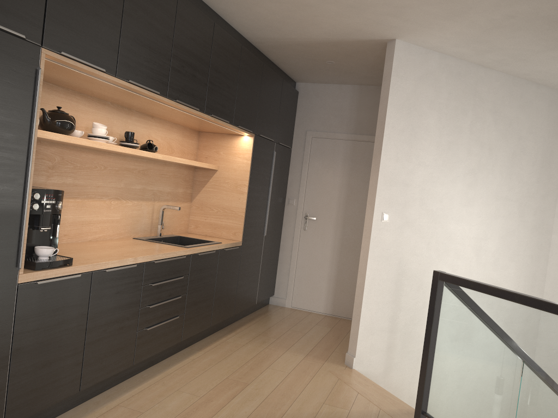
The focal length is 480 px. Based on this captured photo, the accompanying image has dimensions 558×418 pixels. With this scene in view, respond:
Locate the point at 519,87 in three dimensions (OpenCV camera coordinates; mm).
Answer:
(2255, -1142, 4530)

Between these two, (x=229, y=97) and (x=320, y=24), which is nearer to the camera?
(x=320, y=24)

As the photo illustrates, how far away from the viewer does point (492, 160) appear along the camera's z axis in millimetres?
4457

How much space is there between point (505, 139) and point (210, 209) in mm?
2888

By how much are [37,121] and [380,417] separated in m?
2.65

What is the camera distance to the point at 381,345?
407cm

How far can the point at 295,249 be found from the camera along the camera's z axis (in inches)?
228

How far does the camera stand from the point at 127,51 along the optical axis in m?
2.75

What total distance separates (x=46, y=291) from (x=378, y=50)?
325 centimetres

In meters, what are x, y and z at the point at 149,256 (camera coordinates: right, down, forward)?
(-0.87, 0.32, 3.22)

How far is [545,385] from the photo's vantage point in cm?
233

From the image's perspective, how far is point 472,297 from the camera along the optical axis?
2.76 m

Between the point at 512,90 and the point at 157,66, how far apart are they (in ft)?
10.8

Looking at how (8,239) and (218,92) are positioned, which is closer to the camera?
(8,239)

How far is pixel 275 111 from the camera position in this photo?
5.12 m

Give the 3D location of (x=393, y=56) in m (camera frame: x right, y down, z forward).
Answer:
(0.92, -1.22, 3.87)

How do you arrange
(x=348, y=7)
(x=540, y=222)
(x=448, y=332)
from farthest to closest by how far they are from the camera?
(x=540, y=222) → (x=348, y=7) → (x=448, y=332)

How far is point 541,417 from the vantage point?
233 centimetres

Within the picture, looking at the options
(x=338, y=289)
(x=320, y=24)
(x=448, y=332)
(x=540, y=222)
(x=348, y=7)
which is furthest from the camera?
(x=338, y=289)

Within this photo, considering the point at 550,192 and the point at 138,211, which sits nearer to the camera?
the point at 138,211

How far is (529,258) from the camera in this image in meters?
4.80

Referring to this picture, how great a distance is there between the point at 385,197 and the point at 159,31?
2.12m

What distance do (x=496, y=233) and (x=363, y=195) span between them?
150 centimetres
